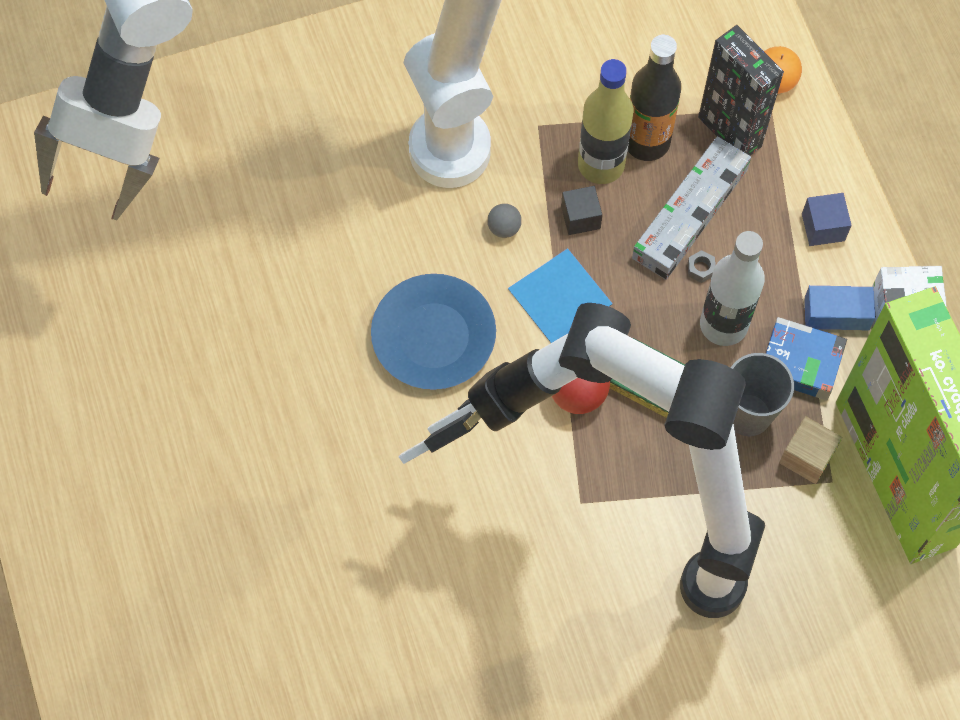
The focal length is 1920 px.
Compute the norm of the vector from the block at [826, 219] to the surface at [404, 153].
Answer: about 0.54 m
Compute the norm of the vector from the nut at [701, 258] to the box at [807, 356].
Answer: about 0.18 m
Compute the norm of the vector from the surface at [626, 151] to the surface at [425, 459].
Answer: about 0.46 m
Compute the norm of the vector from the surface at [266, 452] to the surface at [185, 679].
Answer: about 0.29 m
